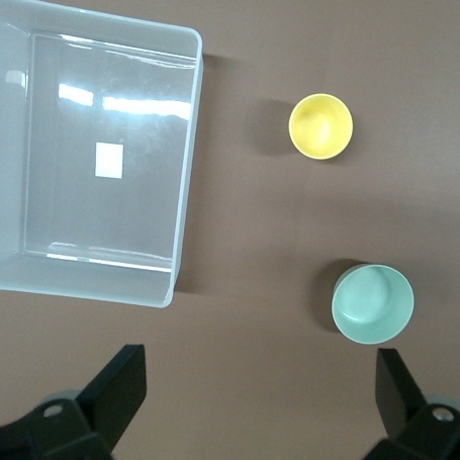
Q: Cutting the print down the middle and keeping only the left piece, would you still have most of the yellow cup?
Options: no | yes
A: no
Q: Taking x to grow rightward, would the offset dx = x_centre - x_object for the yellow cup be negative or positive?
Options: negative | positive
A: negative
